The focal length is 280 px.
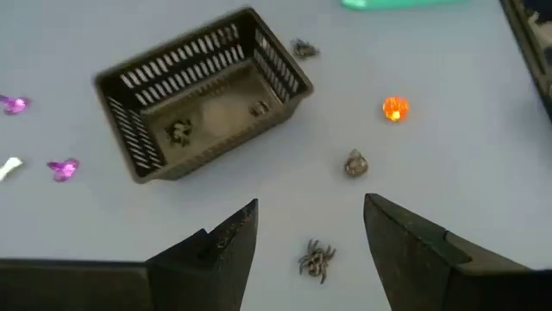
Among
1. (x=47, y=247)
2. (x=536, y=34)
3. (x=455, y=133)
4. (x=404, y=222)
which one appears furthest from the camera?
(x=536, y=34)

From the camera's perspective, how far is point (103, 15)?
1.082 ft

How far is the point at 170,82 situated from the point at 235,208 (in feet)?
0.452

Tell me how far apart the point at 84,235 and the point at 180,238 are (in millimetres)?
85

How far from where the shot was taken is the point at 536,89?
28.2cm

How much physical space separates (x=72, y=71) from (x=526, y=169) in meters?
0.466

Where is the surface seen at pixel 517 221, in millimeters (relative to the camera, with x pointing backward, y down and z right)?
(-237, 54, 205)

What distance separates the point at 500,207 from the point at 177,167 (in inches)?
10.82

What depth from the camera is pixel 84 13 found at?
332 mm

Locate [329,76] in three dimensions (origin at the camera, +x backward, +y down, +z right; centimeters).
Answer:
(-29.2, -8.6, 5.3)

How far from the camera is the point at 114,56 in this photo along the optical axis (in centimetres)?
30.8

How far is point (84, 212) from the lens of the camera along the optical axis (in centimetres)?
24.6

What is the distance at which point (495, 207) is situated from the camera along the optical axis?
0.241 metres

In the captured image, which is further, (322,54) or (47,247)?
(322,54)

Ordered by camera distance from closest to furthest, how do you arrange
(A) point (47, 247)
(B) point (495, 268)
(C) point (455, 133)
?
(B) point (495, 268), (A) point (47, 247), (C) point (455, 133)

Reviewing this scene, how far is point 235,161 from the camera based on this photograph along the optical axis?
26.0cm

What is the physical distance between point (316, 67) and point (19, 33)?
1.135ft

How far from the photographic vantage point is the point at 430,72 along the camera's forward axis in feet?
0.957

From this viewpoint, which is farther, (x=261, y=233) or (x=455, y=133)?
(x=455, y=133)

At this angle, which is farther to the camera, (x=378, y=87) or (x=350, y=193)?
(x=378, y=87)

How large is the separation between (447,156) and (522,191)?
6.8cm

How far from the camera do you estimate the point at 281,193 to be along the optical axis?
24.9cm

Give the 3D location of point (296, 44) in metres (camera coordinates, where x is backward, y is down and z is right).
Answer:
(-0.307, -0.125, 0.020)
